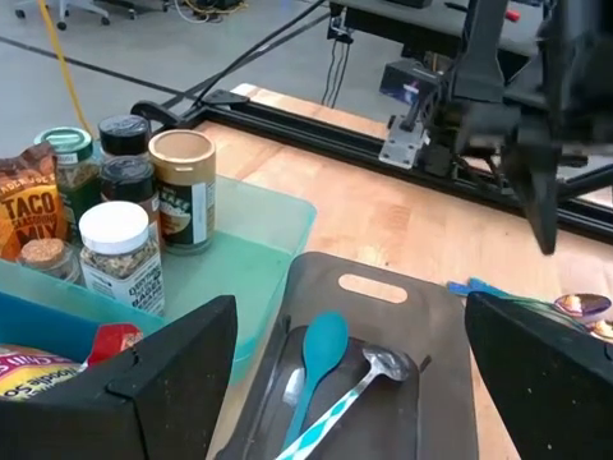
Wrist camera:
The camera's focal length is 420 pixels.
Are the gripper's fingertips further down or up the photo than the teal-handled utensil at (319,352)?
The gripper's fingertips are further up in the photo.

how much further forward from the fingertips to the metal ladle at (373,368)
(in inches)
7.3 in from the fingertips.

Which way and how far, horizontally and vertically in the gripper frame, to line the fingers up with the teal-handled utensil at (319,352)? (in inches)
Aligning the claw with the teal-handled utensil at (319,352) in the gripper frame takes 0.1 in to the left and 6.1 in down.

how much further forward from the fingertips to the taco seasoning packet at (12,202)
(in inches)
8.2 in from the fingertips.

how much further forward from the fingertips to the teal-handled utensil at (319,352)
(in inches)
7.7 in from the fingertips.

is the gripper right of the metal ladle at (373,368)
No

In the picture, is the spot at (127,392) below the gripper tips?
Yes.

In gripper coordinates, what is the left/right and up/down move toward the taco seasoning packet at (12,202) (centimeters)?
Move 24.0 cm to the left and 2.9 cm down.

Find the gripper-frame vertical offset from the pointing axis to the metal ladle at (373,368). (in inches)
In the gripper's frame, the vertical correction needed to align with the metal ladle at (373,368) is 6.4 in down.

